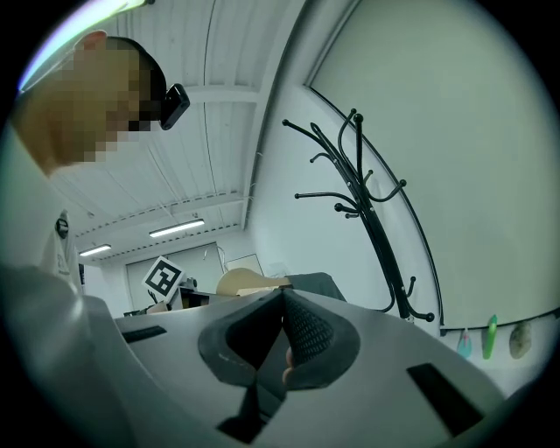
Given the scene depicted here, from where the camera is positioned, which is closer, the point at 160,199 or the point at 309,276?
the point at 309,276

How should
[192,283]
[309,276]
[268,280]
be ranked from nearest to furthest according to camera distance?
1. [192,283]
2. [268,280]
3. [309,276]

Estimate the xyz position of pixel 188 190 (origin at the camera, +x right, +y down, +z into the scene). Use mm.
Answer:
(-1604, -572, 1970)

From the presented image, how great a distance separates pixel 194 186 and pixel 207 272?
278.6 centimetres

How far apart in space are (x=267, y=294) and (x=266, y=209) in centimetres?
196.4

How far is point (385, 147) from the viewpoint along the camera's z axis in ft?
1.79

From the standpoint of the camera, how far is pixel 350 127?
0.66 meters

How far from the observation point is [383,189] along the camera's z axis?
20.01 inches

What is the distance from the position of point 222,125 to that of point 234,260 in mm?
3414

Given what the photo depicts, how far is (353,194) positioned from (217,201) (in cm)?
256.9

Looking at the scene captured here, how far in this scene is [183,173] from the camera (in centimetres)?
161.8

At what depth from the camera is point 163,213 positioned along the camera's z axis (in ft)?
6.81

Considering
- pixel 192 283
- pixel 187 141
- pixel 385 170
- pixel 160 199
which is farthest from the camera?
pixel 160 199

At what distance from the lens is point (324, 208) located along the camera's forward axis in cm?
88.9

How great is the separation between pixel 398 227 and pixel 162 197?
2939 millimetres

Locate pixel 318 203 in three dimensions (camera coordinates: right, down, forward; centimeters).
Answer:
(26.7, -14.4, 92.3)

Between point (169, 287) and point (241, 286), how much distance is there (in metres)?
0.14

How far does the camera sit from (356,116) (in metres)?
0.20

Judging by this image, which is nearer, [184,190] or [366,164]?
[366,164]

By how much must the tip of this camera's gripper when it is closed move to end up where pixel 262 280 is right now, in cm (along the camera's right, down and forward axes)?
(-3.6, 7.8, 18.0)

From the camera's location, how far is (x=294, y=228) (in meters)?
1.35

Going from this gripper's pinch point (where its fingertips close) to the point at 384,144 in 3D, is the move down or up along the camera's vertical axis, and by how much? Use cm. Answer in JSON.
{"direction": "up", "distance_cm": 47.9}

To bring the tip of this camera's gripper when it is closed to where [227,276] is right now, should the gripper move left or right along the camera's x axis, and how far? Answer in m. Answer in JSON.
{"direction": "left", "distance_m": 0.107}

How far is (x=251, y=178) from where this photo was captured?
2.21 m

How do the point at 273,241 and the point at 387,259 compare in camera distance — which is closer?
the point at 387,259

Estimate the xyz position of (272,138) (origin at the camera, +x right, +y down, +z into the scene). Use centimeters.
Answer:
(-10.1, -93.9, 131.5)

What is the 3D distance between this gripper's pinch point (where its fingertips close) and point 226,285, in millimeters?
190
